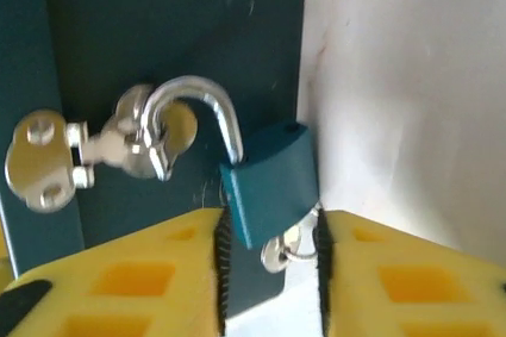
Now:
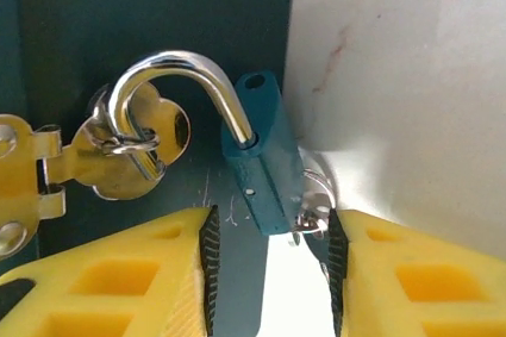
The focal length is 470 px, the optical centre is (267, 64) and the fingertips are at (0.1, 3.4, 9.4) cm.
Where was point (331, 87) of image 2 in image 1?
[319, 82]
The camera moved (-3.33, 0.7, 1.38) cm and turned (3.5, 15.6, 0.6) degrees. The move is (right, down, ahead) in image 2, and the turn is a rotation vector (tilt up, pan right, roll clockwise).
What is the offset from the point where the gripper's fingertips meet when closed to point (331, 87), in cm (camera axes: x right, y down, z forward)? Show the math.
In image 1: (319, 82)
Lens distortion: small
With the camera's turn undone = (319, 82) rotated by (-3.5, -15.6, -0.6) degrees = (190, 111)
Parallax in x = 190 - 331 = -141 px
Pixels from centre = 190 - 267 = -77 px
Depth = (focal length × move right - pixels from centre × move ahead) / parallax = (470 × (-3.33) - (-77) × 1.38) / (-141) = (-1565.1 - (-106.26)) / (-141) = -1458.84 / (-141) = 10.3 cm
Right of the camera = (x - centre x) × depth / focal length = (331 - 267) × 10.3 / 470 = 1.4 cm
Down from the camera = (y - centre y) × depth / focal length = (87 - 64) × 10.3 / 470 = 0.5 cm
Offset = (right, down, depth) - fingertips = (1.4, 0.5, 10.3) - (0.1, 3.4, 9.4) = (1.3, -2.9, 0.9) cm
Between the fingers? no
